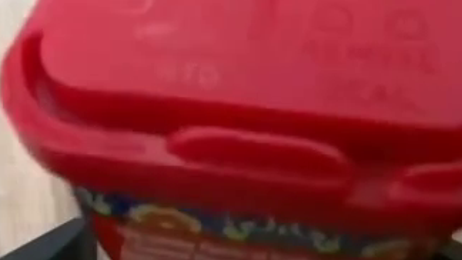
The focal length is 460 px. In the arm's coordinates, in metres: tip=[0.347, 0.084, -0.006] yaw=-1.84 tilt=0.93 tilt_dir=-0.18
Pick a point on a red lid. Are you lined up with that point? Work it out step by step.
Red lid: at (273, 60)
Spot straight below the gripper: (246, 241)
Offset right in the image ≈ 0.006 m
Offset up in the image ≈ -0.007 m (measured parallel to the ground, though from here the point appears above the landing spot)
Image right, in the arm's axes = (cos(yaw), sin(yaw)) = (cos(-1.84), sin(-1.84)) = (-0.266, -0.964)
Image up, in the arm's axes = (-sin(yaw), cos(yaw)) = (0.964, -0.266)
Move = offset right * image right + offset up * image up = 0.006 * (-0.266, -0.964) + (-0.007) * (0.964, -0.266) = (-0.008, -0.004) m
Goal = tip + move = (0.347, 0.084) + (-0.008, -0.004) = (0.339, 0.080) m
Distance to move = sqrt((-0.008)^2 + (-0.004)^2) = 0.009 m
Lined up (within 0.02 m)? 0.009 < 0.02, so yes
